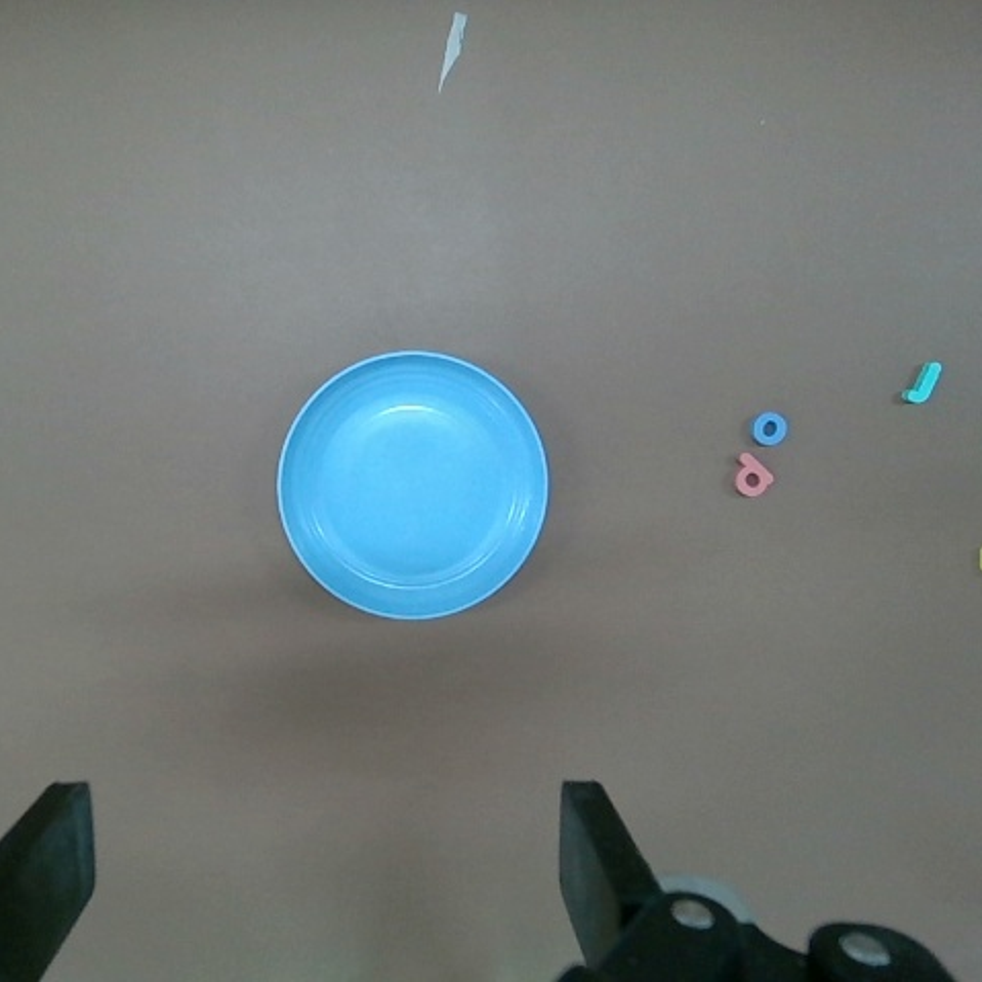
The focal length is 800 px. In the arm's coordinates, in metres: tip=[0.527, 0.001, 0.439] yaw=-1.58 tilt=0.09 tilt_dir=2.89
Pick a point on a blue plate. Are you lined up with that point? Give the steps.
Blue plate: at (413, 486)
Where the gripper would land: (378, 479)
Error right in the image ~ 0.026 m
Error up in the image ~ -0.006 m
Image right, in the arm's axes = (cos(yaw), sin(yaw)) = (cos(-1.58), sin(-1.58)) = (-0.009, -1.000)
Image up, in the arm's axes = (-sin(yaw), cos(yaw)) = (1.000, -0.009)
Move = error right * image right + error up * image up = 0.026 * (-0.009, -1.000) + (-0.006) * (1.000, -0.009) = (-0.006, -0.026) m
Goal = tip + move = (0.527, 0.001) + (-0.006, -0.026) = (0.521, -0.025) m
Length of the move = sqrt((-0.006)**2 + (-0.026)**2) = 0.027 m
Lined up (within 0.02 m)? 0.027 >= 0.02, so no
